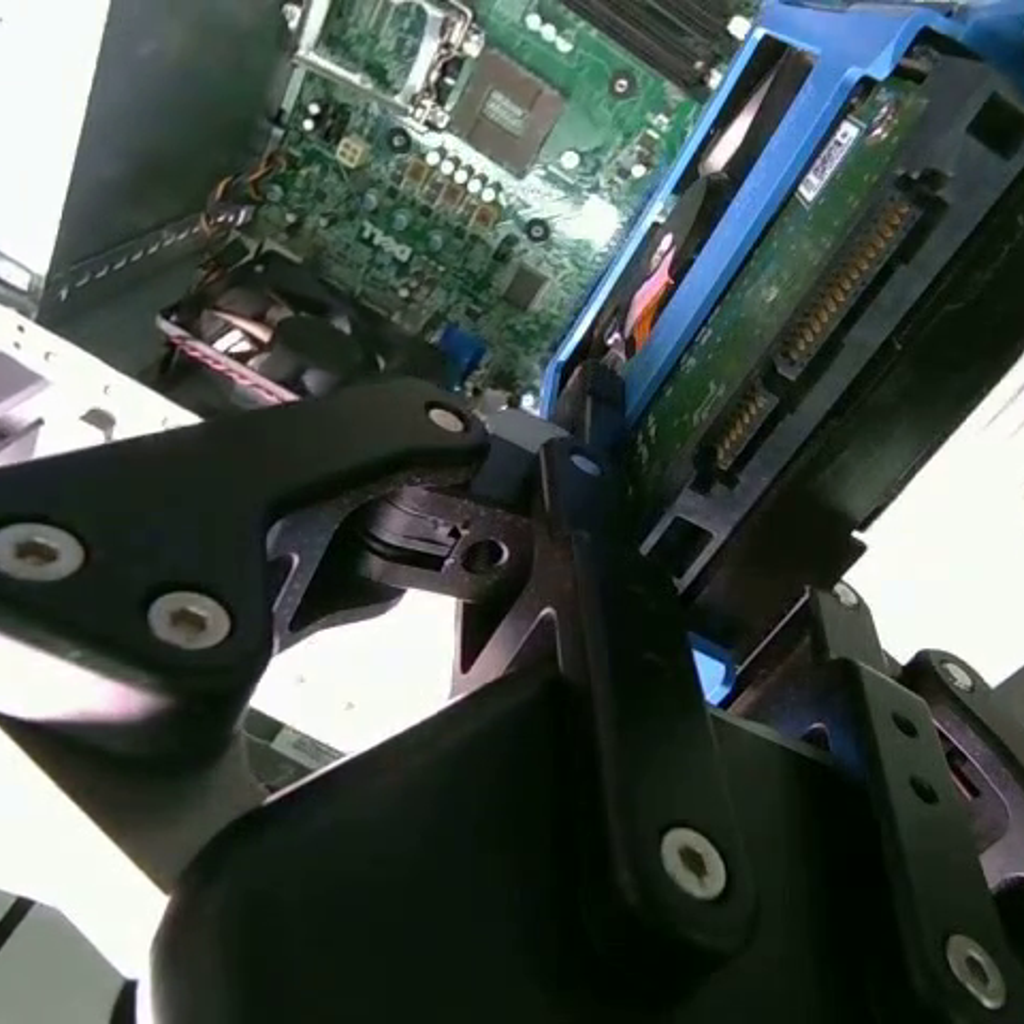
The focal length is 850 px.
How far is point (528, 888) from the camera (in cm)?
6.5
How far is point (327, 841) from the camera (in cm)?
6.1
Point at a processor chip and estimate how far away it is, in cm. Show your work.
Pixel: (506, 116)
Edges: (465, 88), (548, 138)
Size in pixels = sqrt((548 - 465)^2 + (138 - 88)^2) = 97 px
Actual size ≈ 4.1 cm
Distance from the camera = focal length * actual size / size in pixels = 850 * 4.1 / 97 = 35.9 cm
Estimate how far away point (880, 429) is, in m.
0.116
